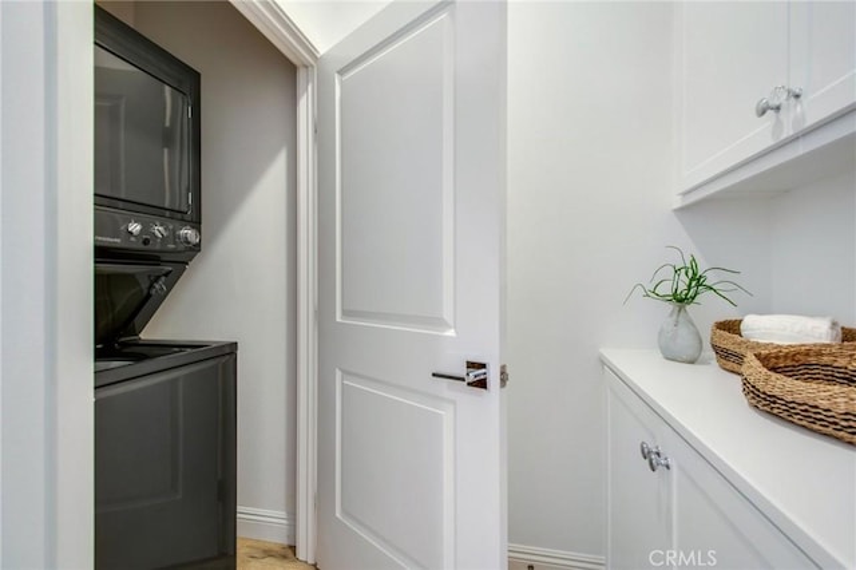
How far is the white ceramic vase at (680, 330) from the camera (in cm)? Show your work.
Edges: (680, 304), (680, 362)
Actual size ~ 19.6 cm
Apparent size = 362 - 304 = 58 px
Focal length ~ 400 px
Distance from the camera = focal length * actual size / apparent size = 400 * 19.6 / 58 = 135.2 cm
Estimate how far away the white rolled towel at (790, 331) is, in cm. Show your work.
Edges: (740, 329), (841, 329)
Actual size ~ 26.5 cm
Apparent size = 841 - 740 = 101 px
Distance from the camera = focal length * actual size / apparent size = 400 * 26.5 / 101 = 105.0 cm
